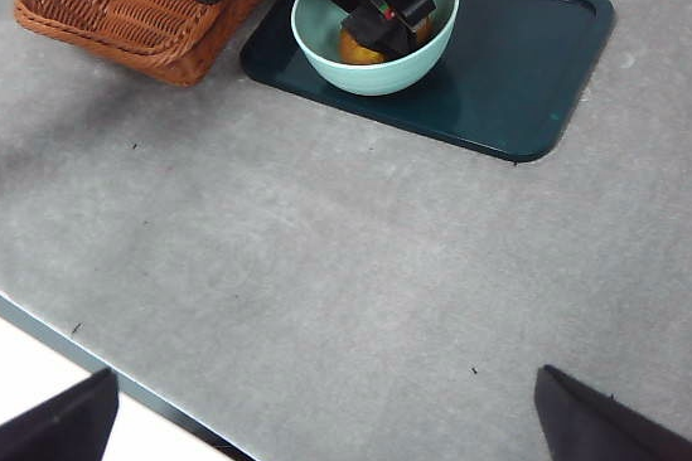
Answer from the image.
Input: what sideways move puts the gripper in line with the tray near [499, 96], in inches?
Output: Measured sideways from the fingers, the position of the tray near [499, 96] is 5 inches to the right.
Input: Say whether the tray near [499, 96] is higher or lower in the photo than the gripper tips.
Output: In the photo, the tray near [499, 96] appears higher than the gripper tips.
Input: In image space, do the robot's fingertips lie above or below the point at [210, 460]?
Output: In the photo, the robot's fingertips are above the point at [210, 460].
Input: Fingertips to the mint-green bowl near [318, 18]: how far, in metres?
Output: From the end effector fingertips to the mint-green bowl near [318, 18] it is 0.37 metres.
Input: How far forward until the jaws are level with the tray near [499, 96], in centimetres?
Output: The along-axis distance from the fingertips to the tray near [499, 96] works out to 33 centimetres.
